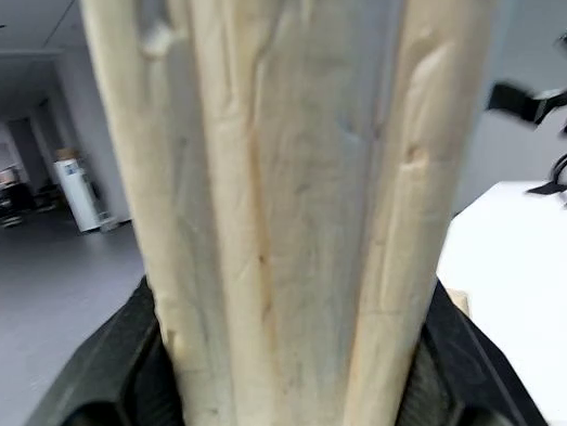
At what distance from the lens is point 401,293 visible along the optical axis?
5.4 centimetres

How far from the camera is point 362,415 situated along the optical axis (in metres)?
0.064

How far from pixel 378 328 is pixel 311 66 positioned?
0.044 m

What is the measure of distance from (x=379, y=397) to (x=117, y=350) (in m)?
0.049

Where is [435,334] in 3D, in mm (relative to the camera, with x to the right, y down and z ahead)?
(28, 23, 59)

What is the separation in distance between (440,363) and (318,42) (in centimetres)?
5.3

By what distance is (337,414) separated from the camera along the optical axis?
0.212 feet

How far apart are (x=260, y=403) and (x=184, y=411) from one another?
1.6 centimetres

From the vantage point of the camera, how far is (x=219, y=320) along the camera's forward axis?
0.057 meters

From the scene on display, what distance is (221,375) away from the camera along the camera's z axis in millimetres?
62

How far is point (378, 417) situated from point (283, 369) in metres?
0.023

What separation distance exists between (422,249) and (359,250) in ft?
0.034

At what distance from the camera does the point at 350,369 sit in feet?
0.198

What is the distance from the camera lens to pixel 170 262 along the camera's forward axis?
55 millimetres

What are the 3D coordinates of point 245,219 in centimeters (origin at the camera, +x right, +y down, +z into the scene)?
(-0.6, 0.1, 5.1)

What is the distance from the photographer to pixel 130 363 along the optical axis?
55 mm

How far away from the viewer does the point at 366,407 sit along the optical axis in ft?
0.206

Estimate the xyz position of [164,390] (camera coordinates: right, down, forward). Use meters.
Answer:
(-0.022, 0.033, 0.060)
